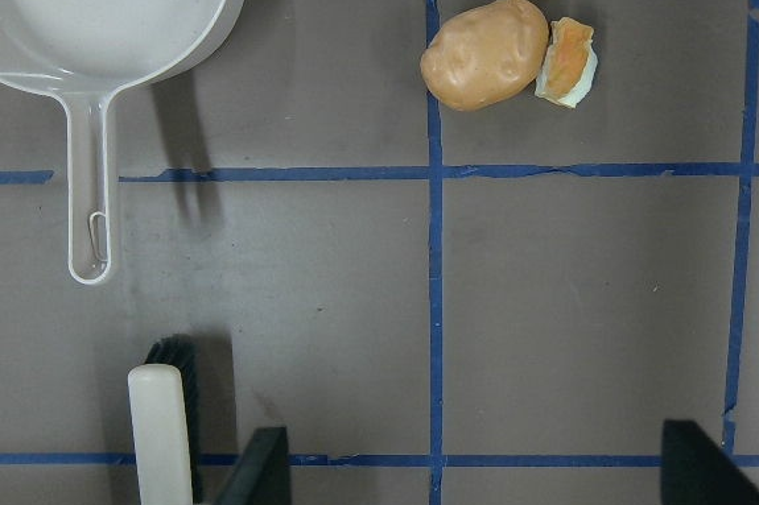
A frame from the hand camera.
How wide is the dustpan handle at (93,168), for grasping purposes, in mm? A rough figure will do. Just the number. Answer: 30
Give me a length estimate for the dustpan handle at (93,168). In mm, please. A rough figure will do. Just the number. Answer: 128
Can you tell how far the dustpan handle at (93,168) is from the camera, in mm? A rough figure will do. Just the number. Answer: 405
